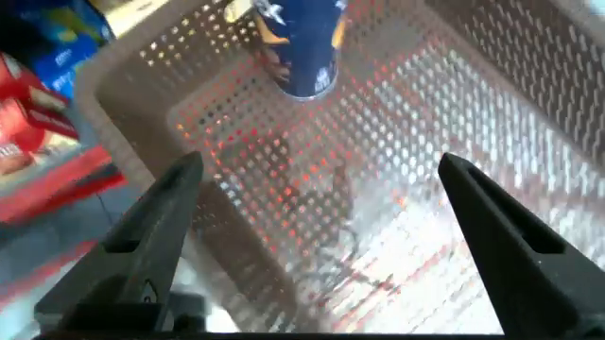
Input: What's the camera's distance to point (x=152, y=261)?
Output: Maybe 81 millimeters.
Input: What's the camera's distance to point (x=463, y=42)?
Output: Maybe 333 millimeters.
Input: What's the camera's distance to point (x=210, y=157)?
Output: Maybe 318 millimeters.
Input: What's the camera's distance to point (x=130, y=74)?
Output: Maybe 262 millimeters.
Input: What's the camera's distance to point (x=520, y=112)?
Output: Maybe 329 millimeters.
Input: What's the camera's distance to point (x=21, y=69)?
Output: Maybe 510 millimeters.
